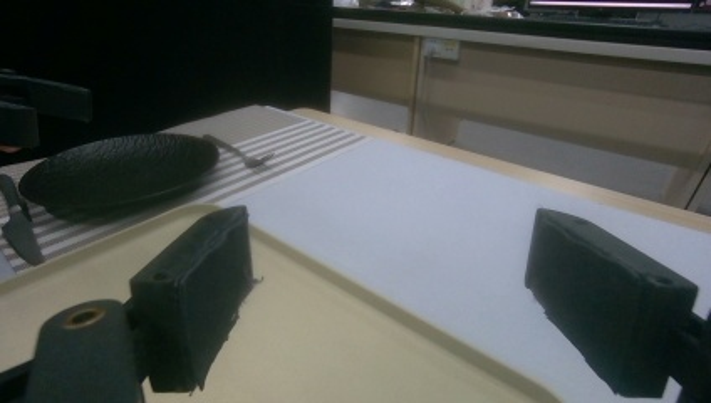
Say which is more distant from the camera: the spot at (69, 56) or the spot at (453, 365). The spot at (69, 56).
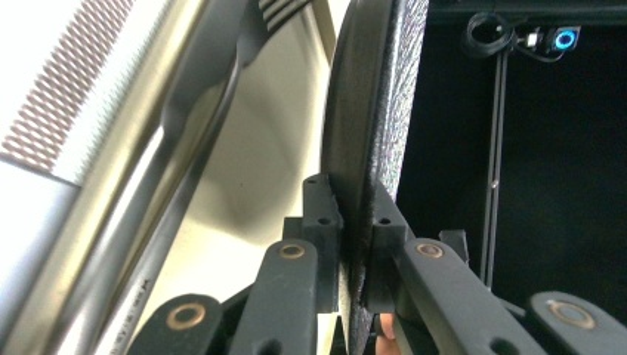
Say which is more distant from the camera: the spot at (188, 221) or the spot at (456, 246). The spot at (456, 246).
